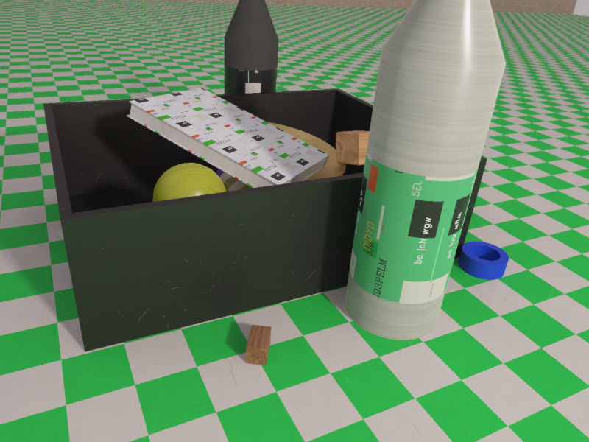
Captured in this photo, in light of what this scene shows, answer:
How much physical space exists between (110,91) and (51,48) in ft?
1.809

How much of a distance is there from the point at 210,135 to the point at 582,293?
0.418m

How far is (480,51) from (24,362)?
15.76 inches

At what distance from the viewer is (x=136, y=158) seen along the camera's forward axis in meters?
0.631

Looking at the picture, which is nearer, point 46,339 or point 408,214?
point 408,214

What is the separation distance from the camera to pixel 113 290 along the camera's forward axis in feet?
1.220

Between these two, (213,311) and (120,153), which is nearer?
(213,311)

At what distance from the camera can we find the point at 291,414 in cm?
34.6

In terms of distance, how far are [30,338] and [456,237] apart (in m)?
0.357

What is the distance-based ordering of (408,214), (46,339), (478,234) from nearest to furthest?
1. (408,214)
2. (46,339)
3. (478,234)

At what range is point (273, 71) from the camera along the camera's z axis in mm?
678

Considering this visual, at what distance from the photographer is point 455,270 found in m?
0.527

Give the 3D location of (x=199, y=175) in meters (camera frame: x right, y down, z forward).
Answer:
(-0.083, -0.039, 0.420)

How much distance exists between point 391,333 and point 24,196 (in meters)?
0.485

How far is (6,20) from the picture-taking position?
74.96 inches

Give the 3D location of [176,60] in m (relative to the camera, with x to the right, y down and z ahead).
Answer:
(-0.353, -0.480, 1.439)

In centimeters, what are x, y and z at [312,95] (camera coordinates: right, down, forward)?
(2.6, -18.3, 70.5)

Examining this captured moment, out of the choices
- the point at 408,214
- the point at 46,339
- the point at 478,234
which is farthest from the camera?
the point at 478,234

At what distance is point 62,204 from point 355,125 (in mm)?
442

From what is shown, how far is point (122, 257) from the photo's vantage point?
36.2 cm

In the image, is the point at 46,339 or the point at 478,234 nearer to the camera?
the point at 46,339

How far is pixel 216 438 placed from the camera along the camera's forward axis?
0.325 metres

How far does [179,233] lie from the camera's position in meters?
0.375
